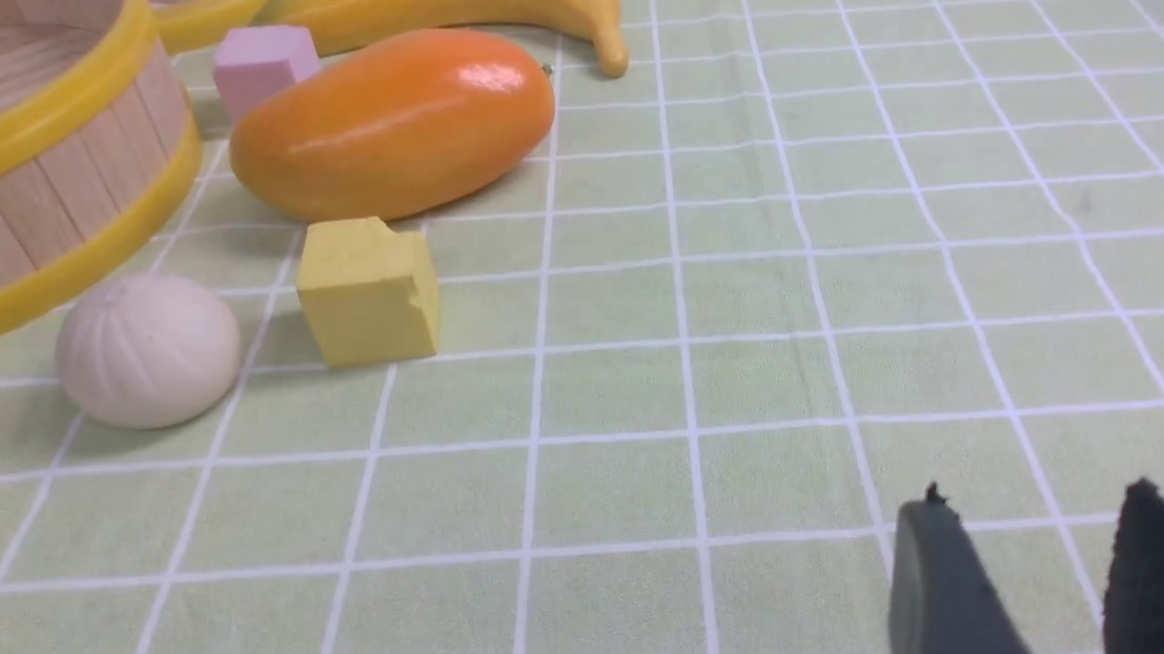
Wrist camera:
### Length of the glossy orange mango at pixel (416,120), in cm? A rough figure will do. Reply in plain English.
It's about 12 cm long.

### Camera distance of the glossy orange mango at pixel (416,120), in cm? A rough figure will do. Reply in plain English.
That's 35 cm.

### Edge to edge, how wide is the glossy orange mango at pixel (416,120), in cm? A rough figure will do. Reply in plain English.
It's about 6 cm across.

